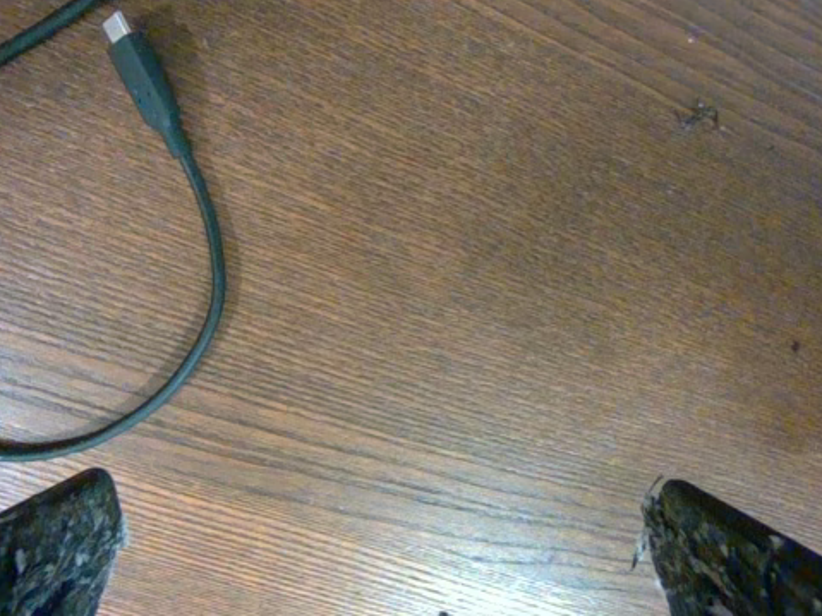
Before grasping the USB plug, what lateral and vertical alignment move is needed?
7.4 cm left and 6.7 cm up to line up with the USB plug.

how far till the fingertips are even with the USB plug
Looks like 10.2 cm.

